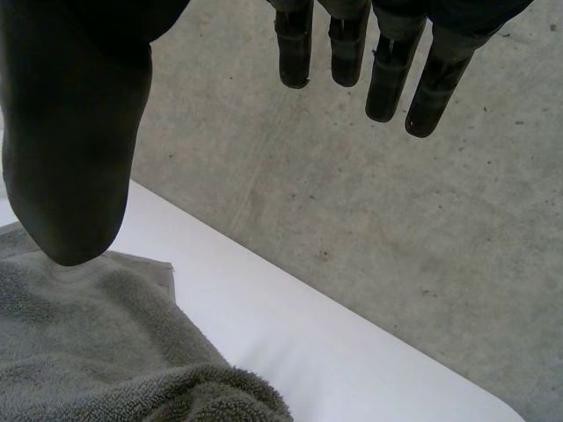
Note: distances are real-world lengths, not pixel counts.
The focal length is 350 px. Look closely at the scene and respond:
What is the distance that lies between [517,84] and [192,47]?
63.8cm

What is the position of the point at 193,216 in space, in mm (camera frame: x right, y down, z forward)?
(-192, 19, 784)

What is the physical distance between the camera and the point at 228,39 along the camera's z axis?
28.96 inches

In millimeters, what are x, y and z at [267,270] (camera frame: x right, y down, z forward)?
(-21, 126, 701)

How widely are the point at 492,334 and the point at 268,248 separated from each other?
0.449m

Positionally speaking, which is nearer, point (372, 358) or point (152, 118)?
point (372, 358)

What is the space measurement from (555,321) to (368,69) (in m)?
0.548

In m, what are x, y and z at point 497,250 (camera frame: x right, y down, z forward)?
(0.385, 0.074, 0.604)

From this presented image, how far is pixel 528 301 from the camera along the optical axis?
0.595m

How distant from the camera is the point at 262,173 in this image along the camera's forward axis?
29.05 inches

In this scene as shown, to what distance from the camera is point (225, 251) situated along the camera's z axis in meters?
0.702

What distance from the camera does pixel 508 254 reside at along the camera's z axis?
0.598 metres

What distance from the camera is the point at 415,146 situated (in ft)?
2.076

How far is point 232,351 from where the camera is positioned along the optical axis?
0.478 metres

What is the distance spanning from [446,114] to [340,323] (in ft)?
1.383

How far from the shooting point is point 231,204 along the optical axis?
768 mm

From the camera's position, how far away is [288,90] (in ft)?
2.304

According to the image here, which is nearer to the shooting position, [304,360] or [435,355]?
[304,360]

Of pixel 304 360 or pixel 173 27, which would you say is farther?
pixel 173 27

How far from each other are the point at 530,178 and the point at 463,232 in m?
0.137

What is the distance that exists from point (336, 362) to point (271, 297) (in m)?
0.155
